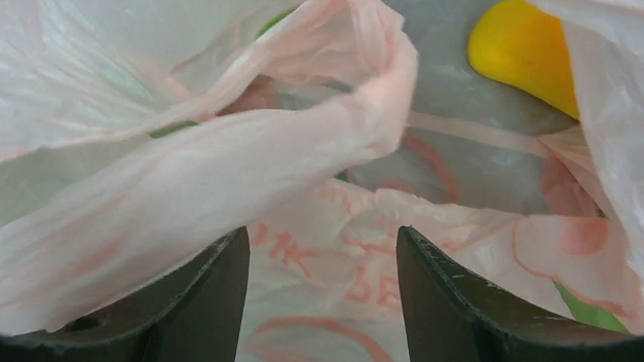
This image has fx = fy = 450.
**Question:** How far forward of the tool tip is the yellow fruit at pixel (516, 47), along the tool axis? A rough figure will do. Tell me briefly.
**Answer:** 0.12 m.

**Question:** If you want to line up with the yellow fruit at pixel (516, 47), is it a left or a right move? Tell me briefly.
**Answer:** Right.

